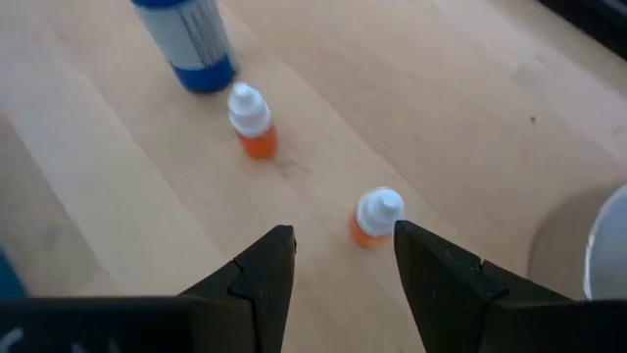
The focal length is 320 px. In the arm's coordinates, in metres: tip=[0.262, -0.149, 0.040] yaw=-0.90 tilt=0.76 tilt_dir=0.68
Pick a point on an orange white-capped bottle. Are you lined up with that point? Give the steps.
Orange white-capped bottle: at (372, 218)
Going straight down, the gripper lands at: (337, 254)
Gap right in the picture ≈ 0.012 m
Gap up in the picture ≈ 0.007 m
Picture right, in the arm's axes = (cos(yaw), sin(yaw)) = (cos(-0.90), sin(-0.90)) = (0.622, -0.783)
Picture up, in the arm's axes = (-sin(yaw), cos(yaw)) = (0.783, 0.622)
Move = gap right × picture right + gap up × picture up = 0.012 × (0.622, -0.783) + 0.007 × (0.783, 0.622) = (0.013, -0.005) m
Goal = tip + move = (0.262, -0.149) + (0.013, -0.005) = (0.275, -0.154) m
Distance to move = √(0.013² + (-0.005)²) = 0.014 m
Lined up (within 0.02 m)? 0.014 < 0.02, so yes
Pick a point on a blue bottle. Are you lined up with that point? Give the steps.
Blue bottle: at (191, 44)
Going straight down, the gripper lands at: (337, 254)
Gap right in the picture ≈ -0.070 m
Gap up in the picture ≈ 0.091 m
Picture right, in the arm's axes = (cos(yaw), sin(yaw)) = (cos(-0.90), sin(-0.90)) = (0.622, -0.783)
Picture up, in the arm's axes = (-sin(yaw), cos(yaw)) = (0.783, 0.622)
Move = gap right × picture right + gap up × picture up = -0.070 × (0.622, -0.783) + 0.091 × (0.783, 0.622) = (0.028, 0.111) m
Goal = tip + move = (0.262, -0.149) + (0.028, 0.111) = (0.290, -0.038) m
Distance to move = √(0.028² + 0.111²) = 0.114 m
Lined up (within 0.02 m)? 0.114 ≥ 0.02, so no
